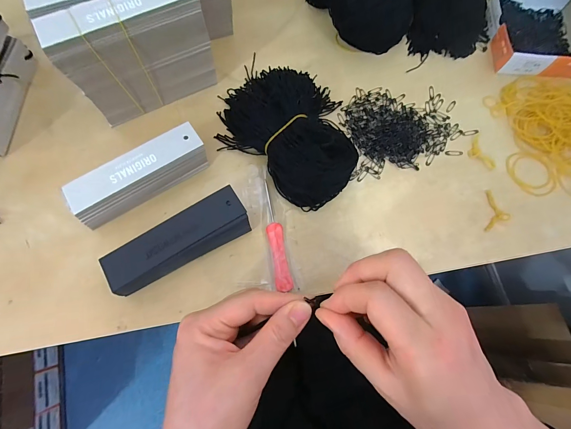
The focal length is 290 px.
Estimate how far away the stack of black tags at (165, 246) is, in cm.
26.2
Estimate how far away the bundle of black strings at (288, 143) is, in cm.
29.1
